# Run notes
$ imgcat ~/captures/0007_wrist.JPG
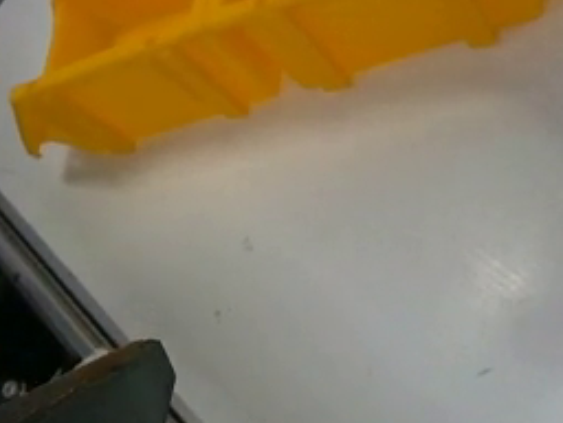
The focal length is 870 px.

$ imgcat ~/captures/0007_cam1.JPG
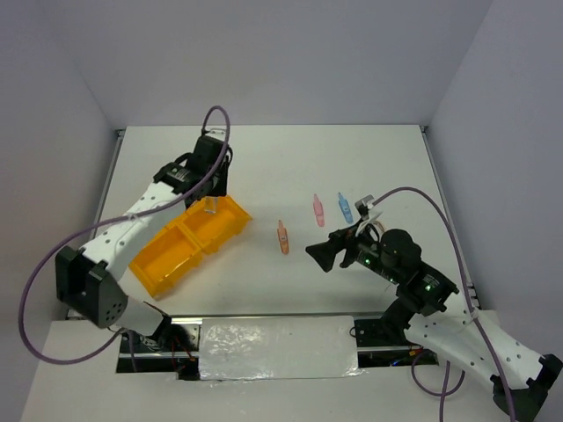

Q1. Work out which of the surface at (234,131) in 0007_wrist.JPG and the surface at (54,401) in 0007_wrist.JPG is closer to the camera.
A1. The surface at (54,401) in 0007_wrist.JPG.

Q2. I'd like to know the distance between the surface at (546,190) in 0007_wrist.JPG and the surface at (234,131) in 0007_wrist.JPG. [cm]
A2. 20.8 centimeters.

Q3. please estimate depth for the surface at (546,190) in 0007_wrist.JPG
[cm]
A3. 38.5 centimeters.

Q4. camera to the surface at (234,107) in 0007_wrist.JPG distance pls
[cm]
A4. 51.6 centimeters.

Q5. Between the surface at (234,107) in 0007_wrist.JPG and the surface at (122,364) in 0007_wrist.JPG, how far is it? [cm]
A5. 38.6 centimeters.

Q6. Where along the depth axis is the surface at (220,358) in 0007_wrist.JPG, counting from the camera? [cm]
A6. 45.9 centimeters.

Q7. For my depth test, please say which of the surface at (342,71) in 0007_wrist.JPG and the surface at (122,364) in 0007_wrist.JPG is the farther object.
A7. The surface at (342,71) in 0007_wrist.JPG.

